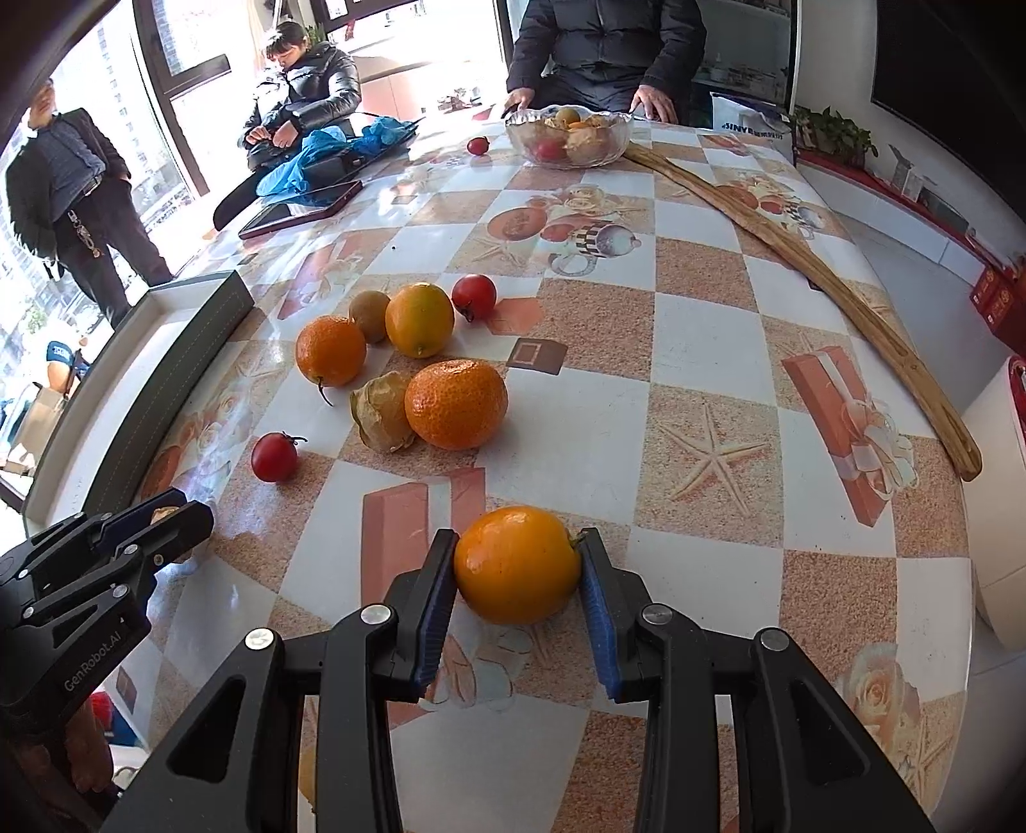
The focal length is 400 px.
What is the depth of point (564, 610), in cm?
12.1
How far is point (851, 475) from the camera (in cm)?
12.7
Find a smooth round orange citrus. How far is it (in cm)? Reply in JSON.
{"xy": [517, 564], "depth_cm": 9.7}
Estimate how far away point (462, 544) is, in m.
0.10
